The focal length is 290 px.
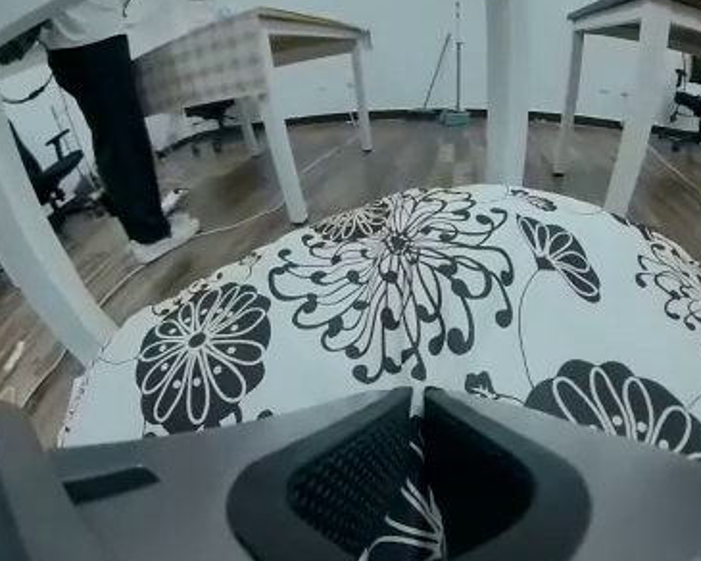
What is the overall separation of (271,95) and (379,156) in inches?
36.89

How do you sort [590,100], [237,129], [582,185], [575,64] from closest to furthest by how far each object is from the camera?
1. [575,64]
2. [582,185]
3. [590,100]
4. [237,129]

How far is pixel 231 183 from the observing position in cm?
162.4

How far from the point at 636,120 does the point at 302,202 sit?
111.2cm

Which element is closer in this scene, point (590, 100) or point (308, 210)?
point (308, 210)

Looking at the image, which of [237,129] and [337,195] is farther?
[237,129]

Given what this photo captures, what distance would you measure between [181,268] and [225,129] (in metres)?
2.285

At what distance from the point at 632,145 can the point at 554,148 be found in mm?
1260

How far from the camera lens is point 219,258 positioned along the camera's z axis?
104.5 cm

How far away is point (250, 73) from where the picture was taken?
30.15 inches

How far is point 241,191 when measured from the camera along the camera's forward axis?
1.502 m

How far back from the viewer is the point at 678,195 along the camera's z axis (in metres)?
0.800

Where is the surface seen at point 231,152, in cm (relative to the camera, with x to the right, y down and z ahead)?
(-97.8, -97.3, 215.7)

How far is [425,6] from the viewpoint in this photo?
65.30 inches

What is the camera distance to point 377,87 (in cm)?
226.7

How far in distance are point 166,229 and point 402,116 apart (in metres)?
2.171

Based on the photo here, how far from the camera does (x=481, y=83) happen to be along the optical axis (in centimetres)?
193.3

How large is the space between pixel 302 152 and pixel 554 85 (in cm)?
216.6

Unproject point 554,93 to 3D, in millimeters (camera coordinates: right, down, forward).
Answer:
(1672, -1595, 1729)

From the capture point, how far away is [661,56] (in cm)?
25.9

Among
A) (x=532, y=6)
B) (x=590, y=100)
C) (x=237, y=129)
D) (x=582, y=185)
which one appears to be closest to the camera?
(x=582, y=185)

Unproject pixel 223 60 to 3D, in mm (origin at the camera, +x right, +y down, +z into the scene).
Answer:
(-432, -657, 748)

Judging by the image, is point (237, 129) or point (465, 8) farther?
point (237, 129)
